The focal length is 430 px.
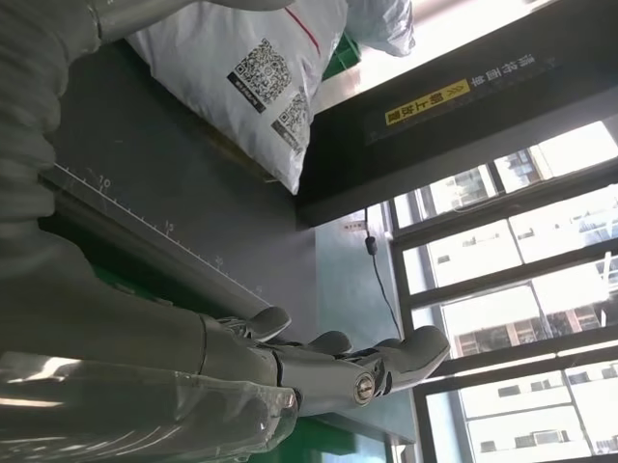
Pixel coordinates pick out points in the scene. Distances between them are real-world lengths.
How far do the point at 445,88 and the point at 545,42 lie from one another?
0.304ft

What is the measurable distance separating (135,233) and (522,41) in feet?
1.204

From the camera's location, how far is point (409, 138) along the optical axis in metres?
0.404

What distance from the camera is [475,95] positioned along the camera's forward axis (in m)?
0.384

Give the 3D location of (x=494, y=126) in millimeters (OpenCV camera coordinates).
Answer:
(161, -91, 362)

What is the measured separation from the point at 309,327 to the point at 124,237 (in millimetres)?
210

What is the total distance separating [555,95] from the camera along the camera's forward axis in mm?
343

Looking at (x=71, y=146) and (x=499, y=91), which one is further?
(x=499, y=91)

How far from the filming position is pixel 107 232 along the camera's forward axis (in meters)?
0.247

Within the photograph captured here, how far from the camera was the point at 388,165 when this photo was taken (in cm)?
40.5

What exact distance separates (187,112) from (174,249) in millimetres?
116

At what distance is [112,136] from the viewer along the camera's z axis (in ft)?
0.862

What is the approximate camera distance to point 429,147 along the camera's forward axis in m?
0.389

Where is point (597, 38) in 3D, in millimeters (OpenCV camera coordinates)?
(242, -163, 343)

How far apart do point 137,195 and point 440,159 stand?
0.834 ft

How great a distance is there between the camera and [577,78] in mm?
339

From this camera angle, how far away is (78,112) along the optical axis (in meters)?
0.247

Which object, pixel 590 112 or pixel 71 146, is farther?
pixel 590 112

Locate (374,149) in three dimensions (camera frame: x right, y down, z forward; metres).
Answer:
(0.064, -0.081, 0.421)

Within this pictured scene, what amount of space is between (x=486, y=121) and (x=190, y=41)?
24.8cm
